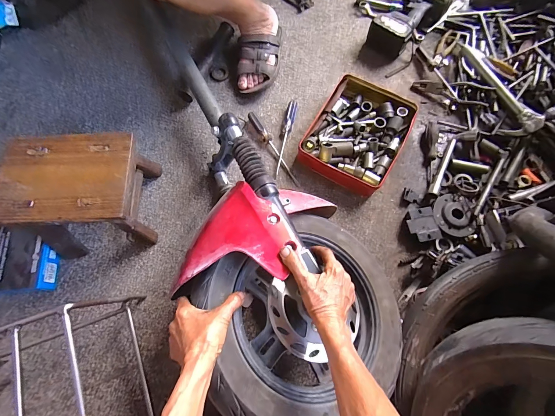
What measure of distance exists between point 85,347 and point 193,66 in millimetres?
668

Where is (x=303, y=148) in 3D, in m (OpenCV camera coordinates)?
(0.062, -0.143, 0.684)

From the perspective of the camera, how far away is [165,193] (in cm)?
69.2

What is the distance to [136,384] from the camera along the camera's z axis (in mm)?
568

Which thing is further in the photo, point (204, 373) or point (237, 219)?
point (237, 219)

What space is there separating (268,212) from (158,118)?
1.581 feet

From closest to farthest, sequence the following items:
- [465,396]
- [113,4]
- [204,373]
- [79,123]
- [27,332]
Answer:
[204,373] → [465,396] → [27,332] → [79,123] → [113,4]

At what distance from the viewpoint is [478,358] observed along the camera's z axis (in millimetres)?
382

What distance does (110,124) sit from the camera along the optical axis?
0.743 m

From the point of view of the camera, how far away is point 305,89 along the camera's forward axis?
790mm

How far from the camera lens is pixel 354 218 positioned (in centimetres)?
67.4

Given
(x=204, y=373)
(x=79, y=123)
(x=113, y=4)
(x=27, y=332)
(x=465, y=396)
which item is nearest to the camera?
(x=204, y=373)

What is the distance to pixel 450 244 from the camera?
645 millimetres

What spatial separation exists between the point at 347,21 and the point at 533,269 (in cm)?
79.3

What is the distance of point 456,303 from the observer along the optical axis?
0.505 metres

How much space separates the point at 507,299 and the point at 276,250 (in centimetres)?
46.1

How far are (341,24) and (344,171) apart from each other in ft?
1.615

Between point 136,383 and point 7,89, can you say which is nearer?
point 136,383

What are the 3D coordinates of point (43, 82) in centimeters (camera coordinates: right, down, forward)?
(-64.0, -34.3, 77.8)

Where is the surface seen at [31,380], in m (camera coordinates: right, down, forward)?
(-0.486, 0.341, 0.563)

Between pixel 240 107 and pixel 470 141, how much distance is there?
1.928ft

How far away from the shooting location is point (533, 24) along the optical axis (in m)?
0.767

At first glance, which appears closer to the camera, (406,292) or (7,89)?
(406,292)
